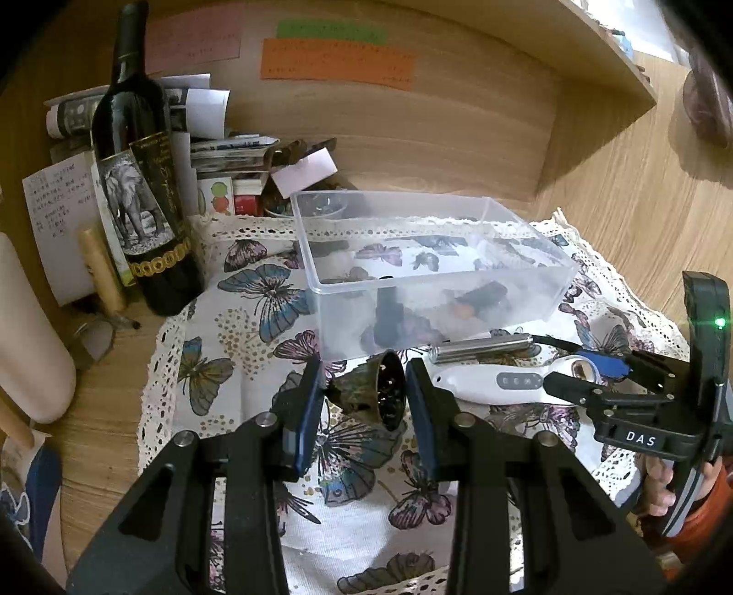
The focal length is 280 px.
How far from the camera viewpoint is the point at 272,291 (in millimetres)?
246

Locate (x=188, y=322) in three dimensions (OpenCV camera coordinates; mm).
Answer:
(-154, 23, 208)

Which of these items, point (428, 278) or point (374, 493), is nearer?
point (374, 493)

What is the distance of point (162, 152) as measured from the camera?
150 mm

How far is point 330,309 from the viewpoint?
0.163 m

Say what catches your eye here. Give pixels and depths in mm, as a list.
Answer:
- dark perforated cup (375, 393): 103 mm

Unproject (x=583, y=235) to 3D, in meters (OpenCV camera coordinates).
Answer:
(0.391, -0.109, 0.387)

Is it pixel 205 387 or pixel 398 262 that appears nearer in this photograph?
pixel 205 387

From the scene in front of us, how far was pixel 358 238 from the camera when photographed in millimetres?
344

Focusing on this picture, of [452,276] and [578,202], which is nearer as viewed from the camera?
[452,276]

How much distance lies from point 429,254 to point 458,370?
0.591ft

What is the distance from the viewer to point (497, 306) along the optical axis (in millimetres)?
221

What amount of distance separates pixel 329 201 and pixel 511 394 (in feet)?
0.807

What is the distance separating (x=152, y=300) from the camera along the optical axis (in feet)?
0.675

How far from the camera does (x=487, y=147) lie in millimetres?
404

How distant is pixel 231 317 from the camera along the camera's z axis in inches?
8.62

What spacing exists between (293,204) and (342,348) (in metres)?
0.134

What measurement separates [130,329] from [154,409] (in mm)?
108
